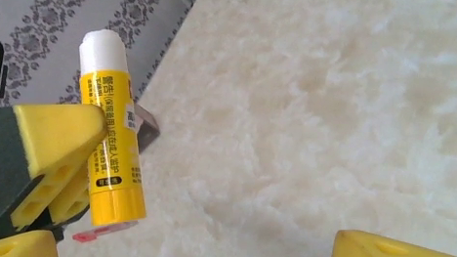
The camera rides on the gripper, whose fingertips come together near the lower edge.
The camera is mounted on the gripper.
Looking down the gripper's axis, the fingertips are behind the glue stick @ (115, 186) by 7.0cm.
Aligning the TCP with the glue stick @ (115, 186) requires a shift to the left.
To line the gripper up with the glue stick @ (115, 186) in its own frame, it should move 3.5cm left and 3.5cm down.
